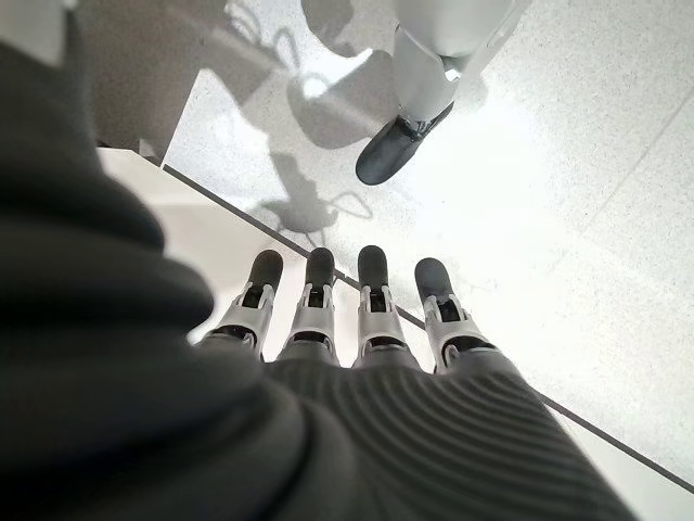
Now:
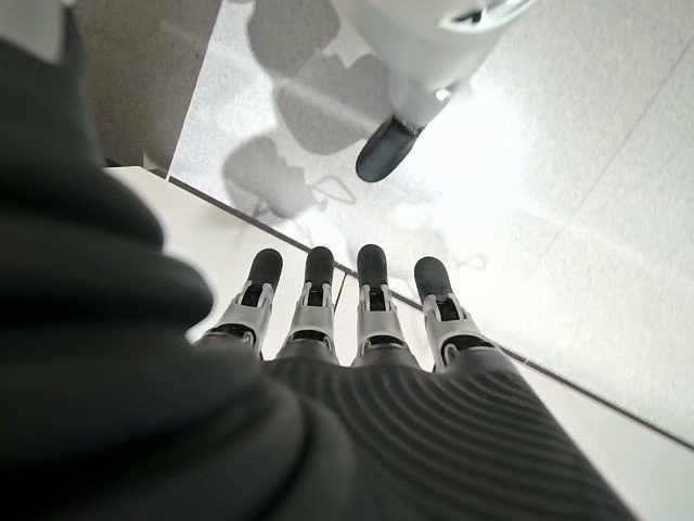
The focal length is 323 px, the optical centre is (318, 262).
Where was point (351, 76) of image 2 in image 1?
[358, 73]
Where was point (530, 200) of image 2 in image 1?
[538, 214]
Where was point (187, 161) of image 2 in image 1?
[183, 150]
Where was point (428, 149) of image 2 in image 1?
[434, 154]
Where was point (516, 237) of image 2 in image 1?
[521, 253]
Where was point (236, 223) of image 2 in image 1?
[227, 216]
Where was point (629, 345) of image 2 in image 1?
[635, 377]
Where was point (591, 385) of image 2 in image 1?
[592, 418]
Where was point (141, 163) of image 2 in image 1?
[137, 149]
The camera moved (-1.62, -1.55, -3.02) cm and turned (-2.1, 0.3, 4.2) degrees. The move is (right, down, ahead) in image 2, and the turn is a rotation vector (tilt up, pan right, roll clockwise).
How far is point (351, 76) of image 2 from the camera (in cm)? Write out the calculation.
In image 1: (358, 73)
Lens distortion: small
With the camera's turn undone = (358, 73) rotated by (2.1, -0.3, -4.2) degrees = (342, 54)
Disparity in y = 54 - 76 = -22 px
Pixels from centre = 54 - 262 = -208 px
Depth = (focal length * move down - pixels from centre * move ahead) / disparity = (323 * (-1.55) - (-208) * (-3.02)) / (-22) = (-500.65 - 628.16) / (-22) = -1128.81 / (-22) = 51.3 cm
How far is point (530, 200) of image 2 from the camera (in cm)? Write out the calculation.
In image 1: (538, 214)
Lens distortion: small
With the camera's turn undone = (538, 214) rotated by (2.1, -0.3, -4.2) degrees = (533, 186)
Disparity in y = 186 - 200 = -14 px
Pixels from centre = 186 - 262 = -76 px
Depth = (focal length * move down - pixels from centre * move ahead) / disparity = (323 * (-1.55) - (-76) * (-3.02)) / (-14) = (-500.65 - 229.52) / (-14) = -730.17 / (-14) = 52.2 cm
